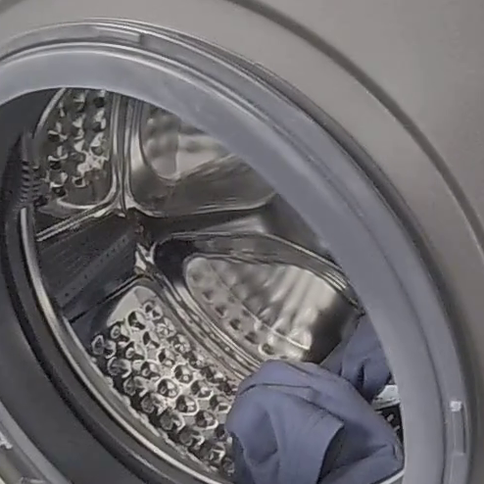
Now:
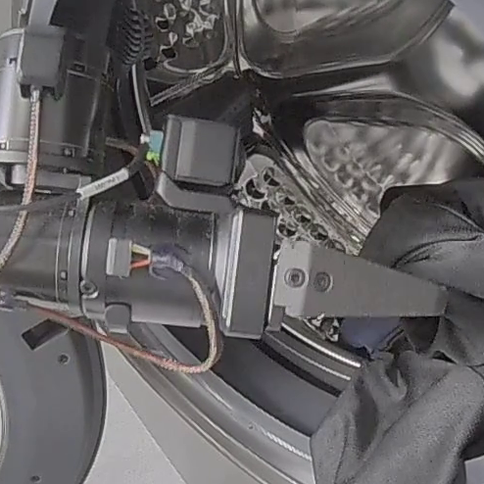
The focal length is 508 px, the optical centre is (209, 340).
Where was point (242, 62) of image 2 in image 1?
[128, 200]
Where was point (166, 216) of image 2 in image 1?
moved
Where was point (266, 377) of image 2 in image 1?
out of view
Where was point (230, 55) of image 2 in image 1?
[117, 194]
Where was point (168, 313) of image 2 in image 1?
moved
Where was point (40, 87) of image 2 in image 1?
moved
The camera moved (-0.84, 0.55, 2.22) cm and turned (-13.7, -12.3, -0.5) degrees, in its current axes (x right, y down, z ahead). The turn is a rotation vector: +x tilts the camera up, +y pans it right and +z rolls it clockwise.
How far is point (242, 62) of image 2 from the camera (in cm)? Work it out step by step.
Match in image 1: (128, 200)
Lens distortion: too large to triangulate
Estimated depth: about 50.5 cm
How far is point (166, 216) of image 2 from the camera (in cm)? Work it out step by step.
Match in image 1: it moved, so can't triangulate
Estimated depth: about 20.8 cm
